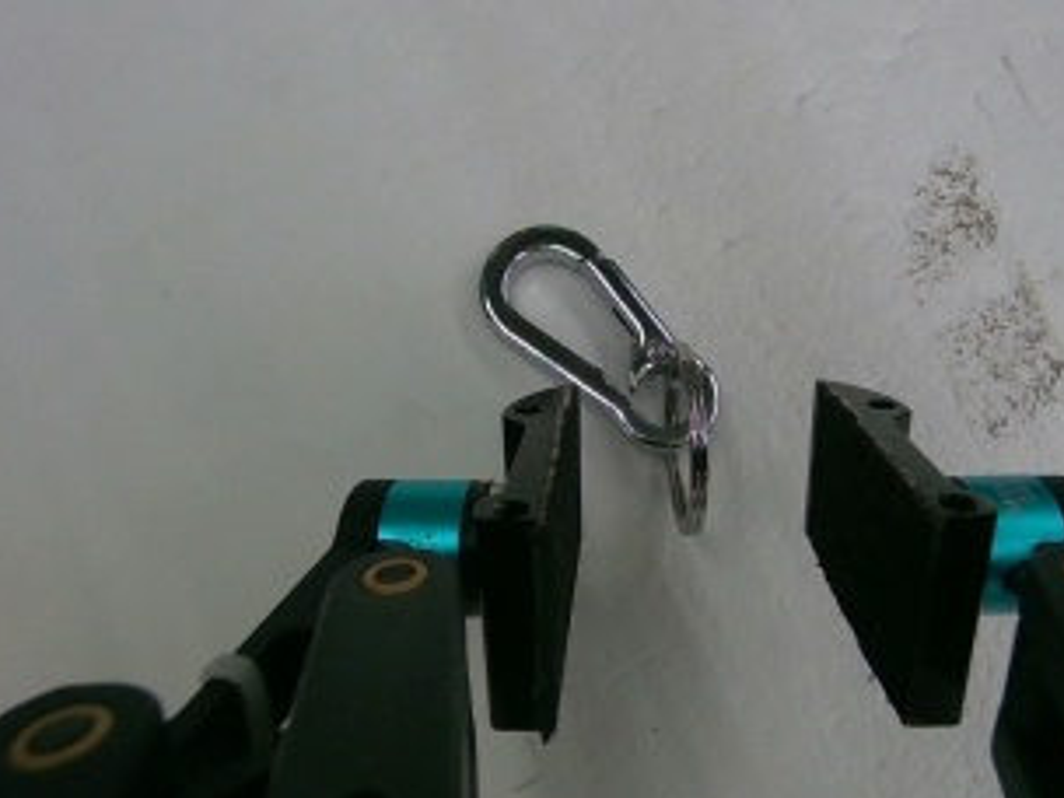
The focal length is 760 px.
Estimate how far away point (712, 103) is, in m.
0.147
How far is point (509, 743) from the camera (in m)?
0.127
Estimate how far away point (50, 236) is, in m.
0.136
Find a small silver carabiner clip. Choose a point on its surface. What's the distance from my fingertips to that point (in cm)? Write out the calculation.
Where the fingertips would meet: pixel (679, 476), depth ≈ 11.2 cm
Small silver carabiner clip: pixel (663, 358), depth ≈ 13.5 cm
Forward = object depth - fingertip depth = 13.5 - 11.2 = 2.3 cm
Right of the fingertips ≈ -0.1 cm
Down from the fingertips ≈ -1.9 cm
Total distance = sqrt(forward^2 + right^2 + down^2) = sqrt(2.3^2 + (-0.1)^2 + (-1.9)^2) = 3.0 cm
